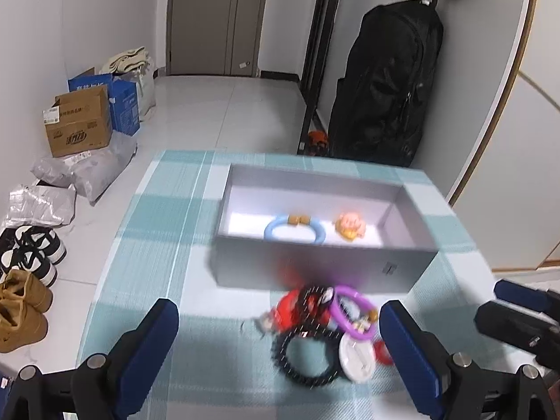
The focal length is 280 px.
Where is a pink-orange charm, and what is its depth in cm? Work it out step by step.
Pixel: (350, 226)
Edges: (341, 235), (360, 216)
Span in pixels = sqrt((360 - 341)^2 + (235 - 216)^2) = 27 px
Actual span ≈ 2.9 cm
Distance = focal length * actual span / span in pixels = 280 * 2.9 / 27 = 30.1 cm
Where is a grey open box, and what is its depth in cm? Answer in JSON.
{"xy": [304, 260], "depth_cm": 20.2}
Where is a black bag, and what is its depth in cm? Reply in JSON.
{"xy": [385, 89], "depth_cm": 46.4}
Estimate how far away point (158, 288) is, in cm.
21.4
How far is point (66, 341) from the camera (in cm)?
50.8
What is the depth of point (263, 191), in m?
0.275
